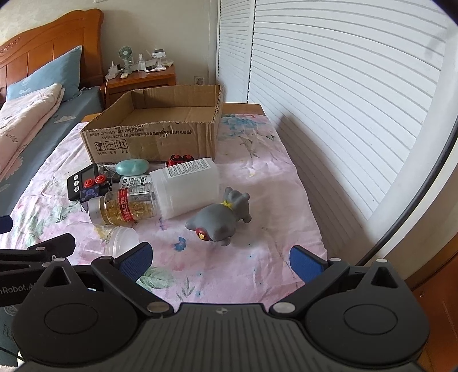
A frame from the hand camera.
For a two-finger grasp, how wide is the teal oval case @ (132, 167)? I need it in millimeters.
Around 29 mm across.

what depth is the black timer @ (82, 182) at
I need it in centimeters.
31.3 cm from the camera.

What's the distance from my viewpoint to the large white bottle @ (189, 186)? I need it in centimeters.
About 25.6 cm from the camera.

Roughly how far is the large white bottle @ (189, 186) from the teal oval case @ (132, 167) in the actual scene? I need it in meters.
approx 0.131 m

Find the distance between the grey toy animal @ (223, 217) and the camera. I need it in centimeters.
I'd say 23.6 cm.

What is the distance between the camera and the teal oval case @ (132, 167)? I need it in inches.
It's about 12.7 in away.

